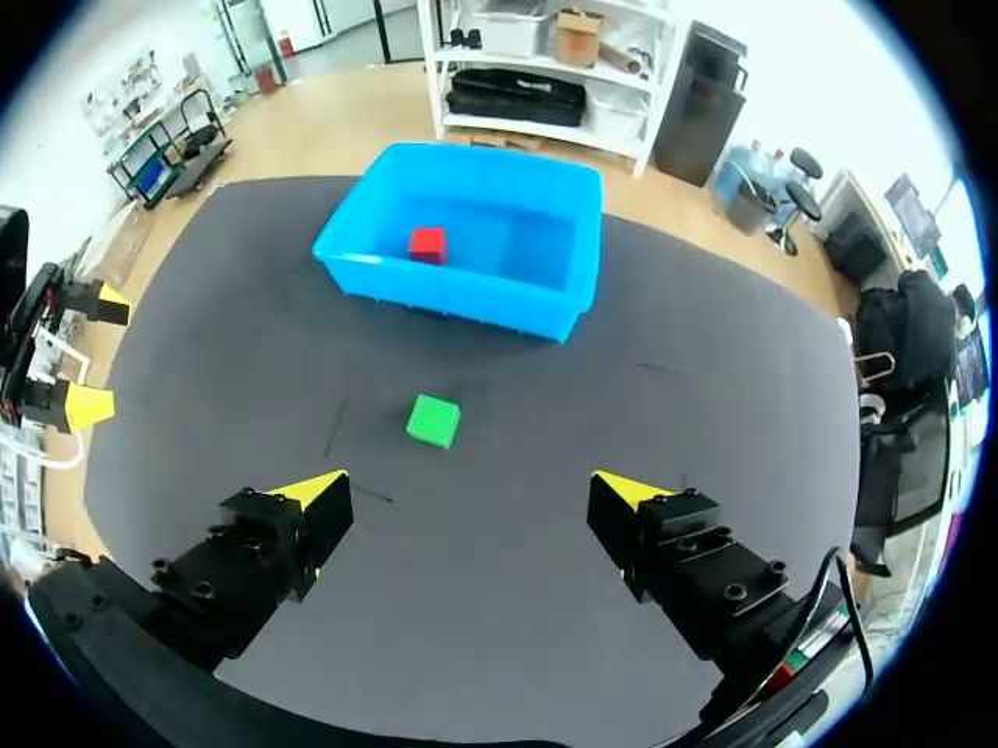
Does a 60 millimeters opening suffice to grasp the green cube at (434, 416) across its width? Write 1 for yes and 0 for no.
1
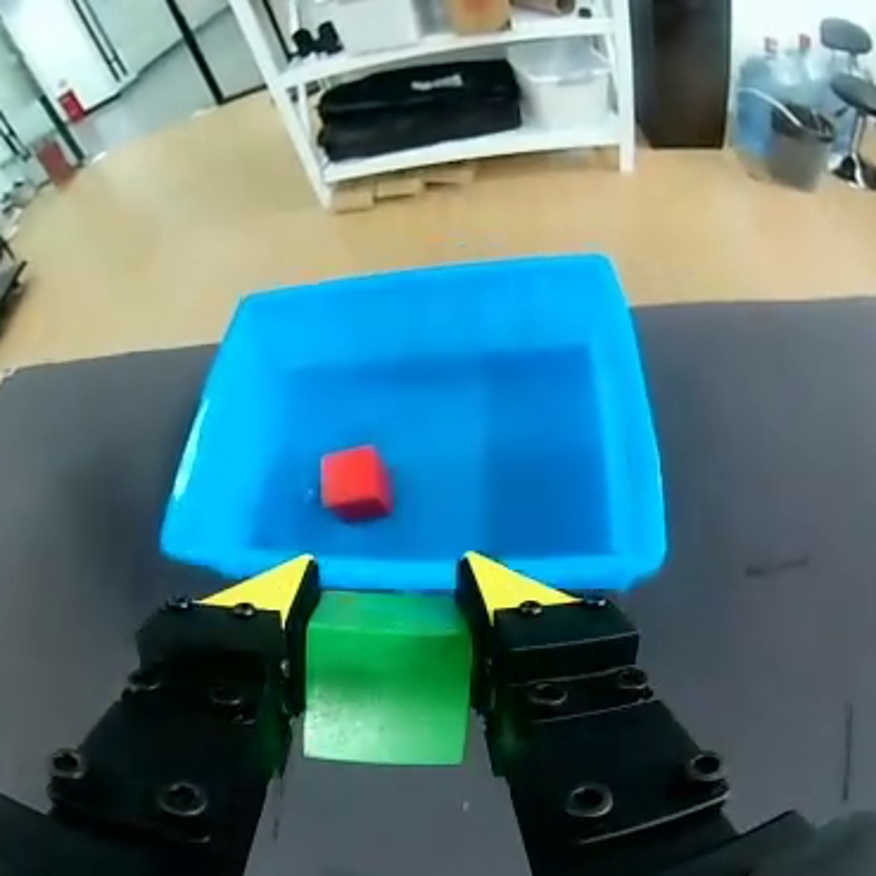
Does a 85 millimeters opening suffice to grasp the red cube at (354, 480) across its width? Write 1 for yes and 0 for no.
1
